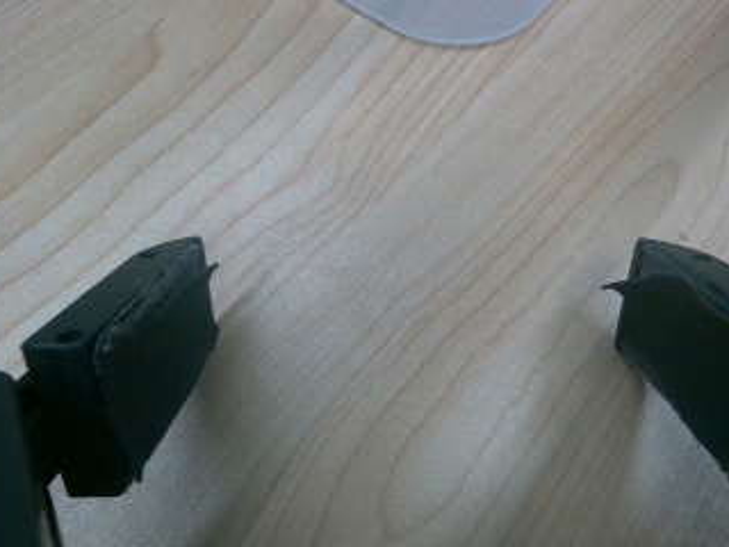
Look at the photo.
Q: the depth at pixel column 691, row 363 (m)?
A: From where the picture was taken, pixel column 691, row 363 is about 0.073 meters away.
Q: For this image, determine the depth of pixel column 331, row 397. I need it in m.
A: The range from the camera to pixel column 331, row 397 is 0.095 meters.
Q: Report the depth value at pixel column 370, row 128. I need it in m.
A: The range from the camera to pixel column 370, row 128 is 0.122 meters.
